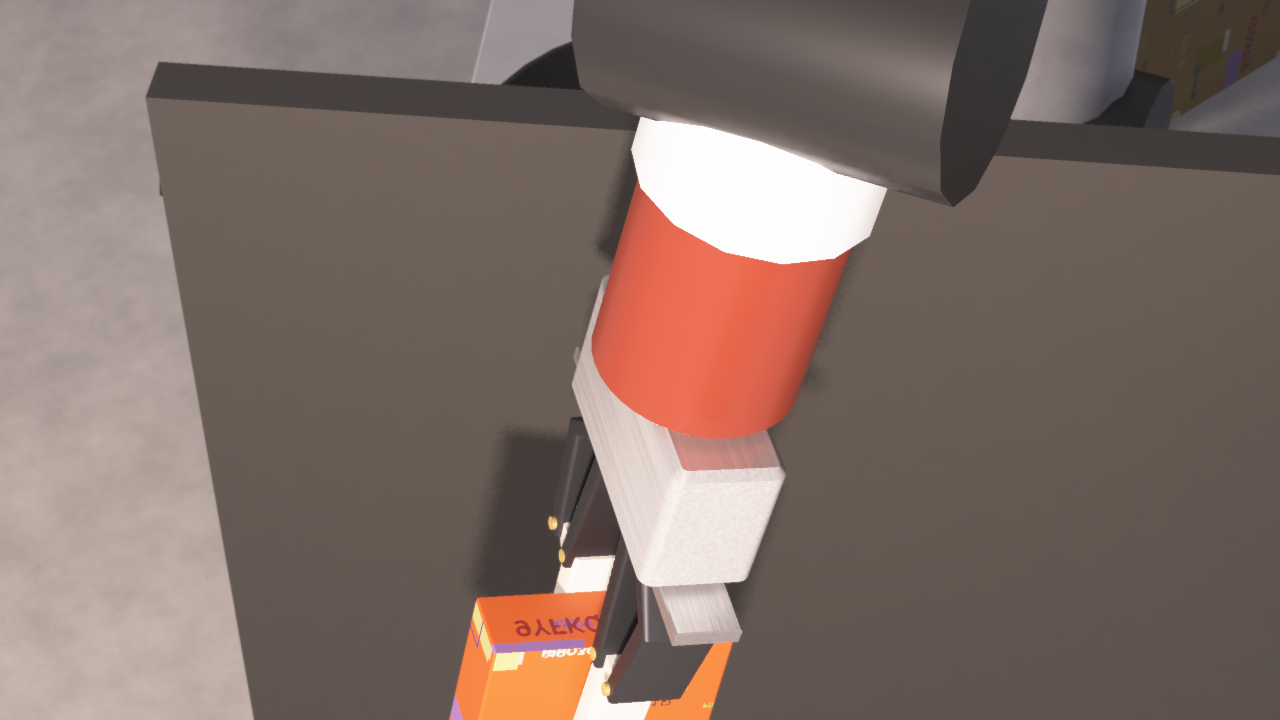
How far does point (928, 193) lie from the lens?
0.74 m

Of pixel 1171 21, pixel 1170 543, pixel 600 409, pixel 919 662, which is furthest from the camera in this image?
pixel 1171 21

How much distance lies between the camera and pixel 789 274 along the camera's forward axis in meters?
0.79

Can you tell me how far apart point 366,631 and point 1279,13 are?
751 millimetres

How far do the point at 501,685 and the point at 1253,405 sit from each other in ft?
1.01

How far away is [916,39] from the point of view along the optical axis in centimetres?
70.6

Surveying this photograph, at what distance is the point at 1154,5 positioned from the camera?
5.107 feet

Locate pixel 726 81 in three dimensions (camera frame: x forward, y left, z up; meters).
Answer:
(0.733, -0.023, 0.073)

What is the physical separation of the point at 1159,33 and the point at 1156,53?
0.01 m

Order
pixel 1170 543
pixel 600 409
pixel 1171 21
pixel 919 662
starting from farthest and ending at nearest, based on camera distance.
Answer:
pixel 1171 21 → pixel 919 662 → pixel 1170 543 → pixel 600 409

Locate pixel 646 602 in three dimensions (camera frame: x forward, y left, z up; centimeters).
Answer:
(87.4, -0.2, -7.6)

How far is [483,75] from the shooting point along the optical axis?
168.0 centimetres

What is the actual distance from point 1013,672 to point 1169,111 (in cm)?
40.5

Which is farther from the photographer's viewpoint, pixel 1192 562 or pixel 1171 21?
pixel 1171 21

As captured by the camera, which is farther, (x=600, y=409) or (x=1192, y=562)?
(x=1192, y=562)

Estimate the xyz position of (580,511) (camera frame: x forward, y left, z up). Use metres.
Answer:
(0.926, 0.020, -0.050)

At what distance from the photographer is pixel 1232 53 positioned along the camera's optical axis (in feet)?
5.40

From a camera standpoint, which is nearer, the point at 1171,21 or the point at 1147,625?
the point at 1147,625

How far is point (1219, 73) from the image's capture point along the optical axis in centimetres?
165.0

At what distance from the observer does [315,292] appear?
3.448 ft

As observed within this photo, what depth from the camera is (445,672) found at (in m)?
1.21

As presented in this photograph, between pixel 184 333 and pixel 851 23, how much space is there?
1.78 meters

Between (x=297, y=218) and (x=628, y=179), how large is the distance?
0.415 feet
